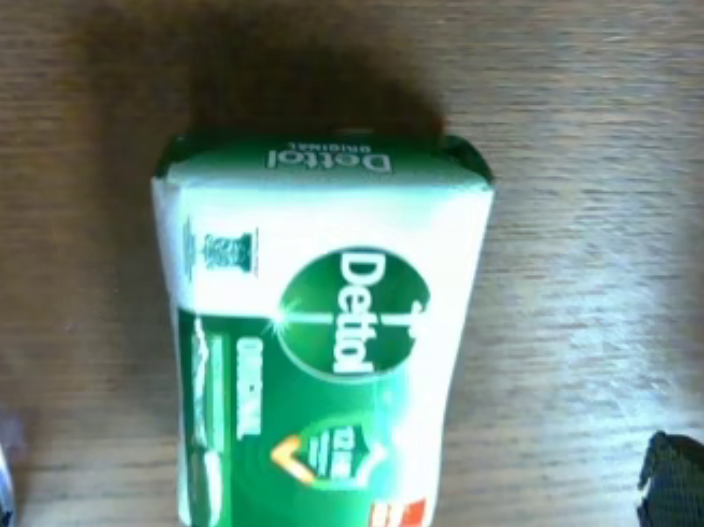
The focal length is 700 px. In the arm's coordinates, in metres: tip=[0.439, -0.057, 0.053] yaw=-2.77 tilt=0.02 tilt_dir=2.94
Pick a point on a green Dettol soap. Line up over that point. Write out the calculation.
Green Dettol soap: at (319, 226)
Going straight down, the gripper lands at: (321, 336)
Error right in the picture ≈ 0.000 m
Error up in the picture ≈ 0.022 m
Picture right, in the arm's axes = (cos(yaw), sin(yaw)) = (cos(-2.77), sin(-2.77)) = (-0.932, -0.363)
Picture up, in the arm's axes = (-sin(yaw), cos(yaw)) = (0.363, -0.932)
Move = error right × picture right + error up × picture up = 0.000 × (-0.932, -0.363) + 0.022 × (0.363, -0.932) = (0.008, -0.021) m
New position = tip + move = (0.439, -0.057) + (0.008, -0.021) = (0.447, -0.078) m
Length of the move = √(0.008² + (-0.021)²) = 0.022 m
Lined up before moving (within 0.02 m)? 0.022 ≥ 0.02, so no
